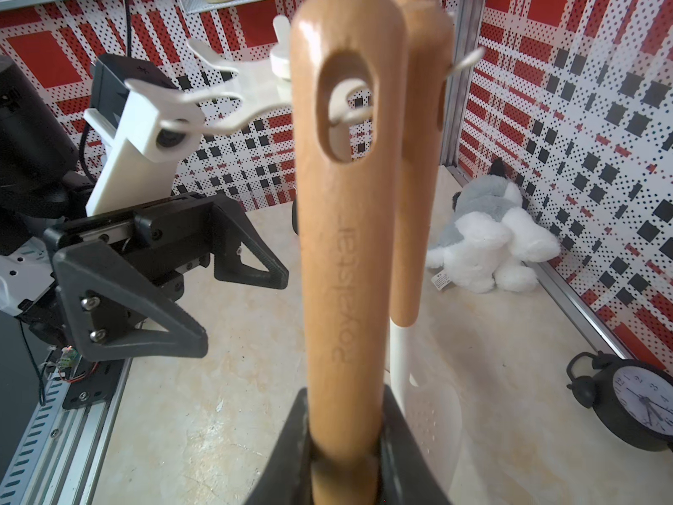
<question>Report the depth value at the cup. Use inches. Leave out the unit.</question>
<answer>not visible</answer>
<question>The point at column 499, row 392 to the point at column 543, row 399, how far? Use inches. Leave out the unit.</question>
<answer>2.1</answer>
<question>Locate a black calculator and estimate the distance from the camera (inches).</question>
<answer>can't see any black calculator</answer>
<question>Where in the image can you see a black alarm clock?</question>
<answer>column 642, row 406</answer>
